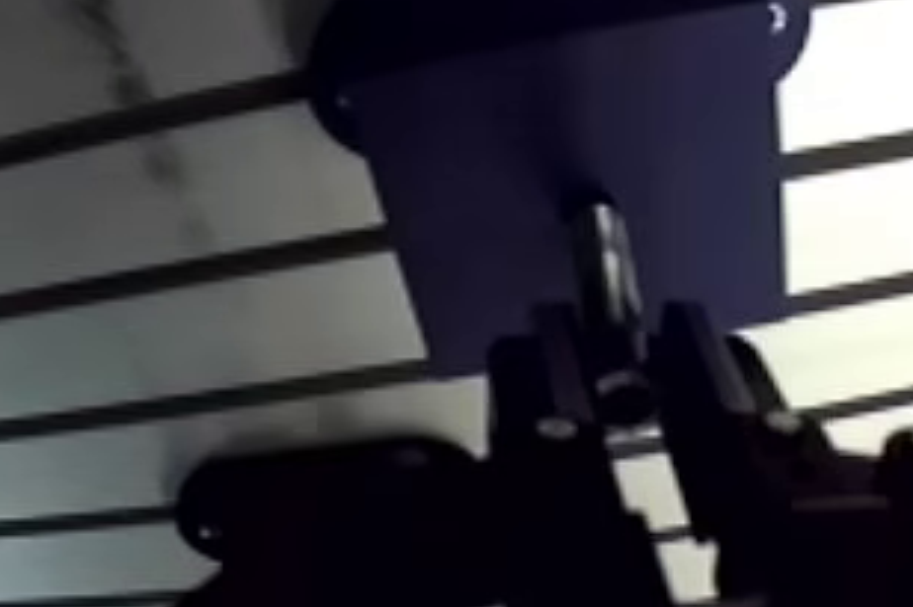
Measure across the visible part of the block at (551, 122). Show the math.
Actual size ≈ 7.5 cm
Endpoints: (360, 154), (781, 84)
Size in pixels = √((781 − 360)² + (154 − 84)²) = 427 px
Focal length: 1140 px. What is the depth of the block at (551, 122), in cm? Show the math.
Distance = focal length × actual size ÷ size in pixels = 1140 × 7.5 ÷ 427 = 20.0 cm
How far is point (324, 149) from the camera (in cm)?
28.4
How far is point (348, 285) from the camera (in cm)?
31.3
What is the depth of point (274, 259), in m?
0.311
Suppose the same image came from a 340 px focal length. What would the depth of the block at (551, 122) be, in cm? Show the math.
Distance = focal length × actual size ÷ size in pixels = 340 × 7.5 ÷ 427 = 6.0 cm
